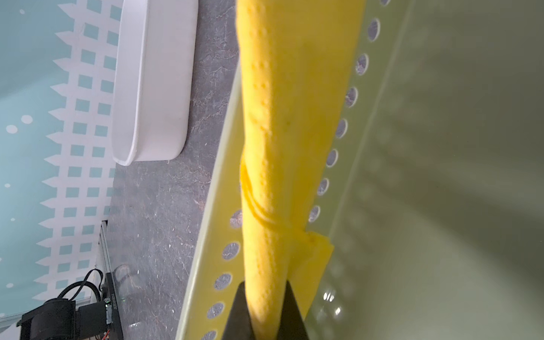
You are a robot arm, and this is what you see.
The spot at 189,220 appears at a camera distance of 0.311 m.
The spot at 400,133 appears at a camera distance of 0.124 m.
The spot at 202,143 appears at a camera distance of 0.291 m.
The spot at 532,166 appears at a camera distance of 0.091 m.
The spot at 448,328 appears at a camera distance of 0.110 m.
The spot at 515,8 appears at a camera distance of 0.093 m.
